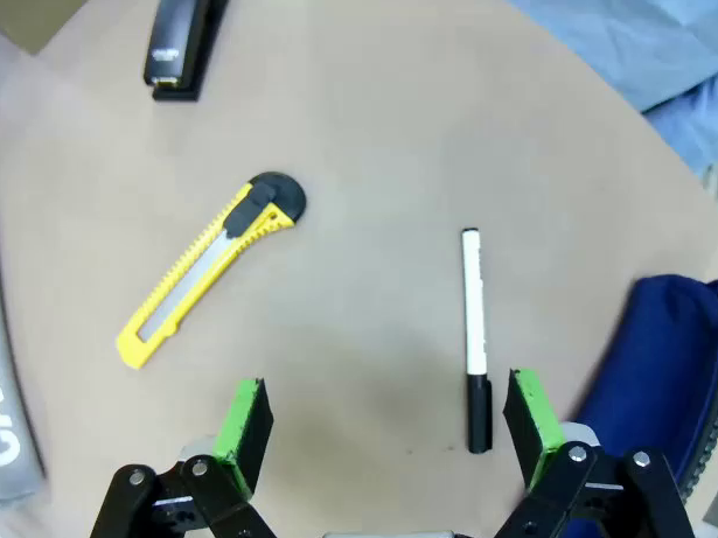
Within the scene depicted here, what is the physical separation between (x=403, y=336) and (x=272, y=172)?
0.413ft

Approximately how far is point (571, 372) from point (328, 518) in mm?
183

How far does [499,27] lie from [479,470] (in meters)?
0.320

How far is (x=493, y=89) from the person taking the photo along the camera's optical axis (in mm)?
272

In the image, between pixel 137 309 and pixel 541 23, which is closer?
pixel 137 309

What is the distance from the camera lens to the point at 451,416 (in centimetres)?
24.4

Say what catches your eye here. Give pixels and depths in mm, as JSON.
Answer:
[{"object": "white marker", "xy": [474, 339], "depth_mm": 247}]

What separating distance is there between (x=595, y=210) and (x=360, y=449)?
228 mm

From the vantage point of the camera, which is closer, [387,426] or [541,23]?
[387,426]

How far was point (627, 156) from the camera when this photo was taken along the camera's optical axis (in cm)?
27.9

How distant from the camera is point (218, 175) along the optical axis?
0.247 m

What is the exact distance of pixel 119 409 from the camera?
0.735 ft

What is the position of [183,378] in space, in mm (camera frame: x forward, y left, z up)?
(231, 103, -64)

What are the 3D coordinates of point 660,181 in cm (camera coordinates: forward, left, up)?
(28.1, -24.6, 7.3)

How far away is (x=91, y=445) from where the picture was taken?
219 mm

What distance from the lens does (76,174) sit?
9.30 inches

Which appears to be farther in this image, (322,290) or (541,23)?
(541,23)

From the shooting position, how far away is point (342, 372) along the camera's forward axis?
24.1 centimetres
